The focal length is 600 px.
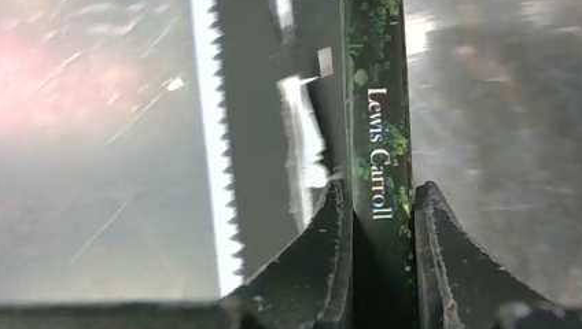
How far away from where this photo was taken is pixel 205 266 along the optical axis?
40.9 centimetres

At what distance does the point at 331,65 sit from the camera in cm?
37.5

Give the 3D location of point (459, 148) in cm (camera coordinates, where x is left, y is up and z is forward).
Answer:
(-10.0, 0.9, 34.2)

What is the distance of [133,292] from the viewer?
0.432 m

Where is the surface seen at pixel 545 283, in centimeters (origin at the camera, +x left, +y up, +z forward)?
(-14.4, -6.8, 32.2)

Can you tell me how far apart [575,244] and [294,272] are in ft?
0.907

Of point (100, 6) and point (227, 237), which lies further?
point (100, 6)

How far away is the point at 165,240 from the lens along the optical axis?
422 mm

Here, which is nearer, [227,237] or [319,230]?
[319,230]

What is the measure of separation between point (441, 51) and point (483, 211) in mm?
100

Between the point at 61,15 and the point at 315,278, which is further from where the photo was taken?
the point at 61,15

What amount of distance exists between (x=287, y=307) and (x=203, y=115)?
0.343 m

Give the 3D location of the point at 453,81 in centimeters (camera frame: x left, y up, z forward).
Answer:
(-9.8, 5.0, 34.4)

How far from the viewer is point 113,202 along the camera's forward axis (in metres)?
0.440

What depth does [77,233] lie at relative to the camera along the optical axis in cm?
45.2

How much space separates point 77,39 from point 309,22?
0.179 metres

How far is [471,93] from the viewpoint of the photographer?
0.340 metres

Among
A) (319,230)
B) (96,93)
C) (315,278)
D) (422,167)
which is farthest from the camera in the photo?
(96,93)

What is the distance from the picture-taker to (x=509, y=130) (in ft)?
1.082

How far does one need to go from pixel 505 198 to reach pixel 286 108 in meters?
0.149

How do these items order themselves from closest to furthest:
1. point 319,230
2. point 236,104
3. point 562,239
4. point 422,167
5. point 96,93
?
point 319,230 → point 562,239 → point 422,167 → point 236,104 → point 96,93

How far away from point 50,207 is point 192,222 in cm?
11.7

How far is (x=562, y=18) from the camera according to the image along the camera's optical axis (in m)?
0.317
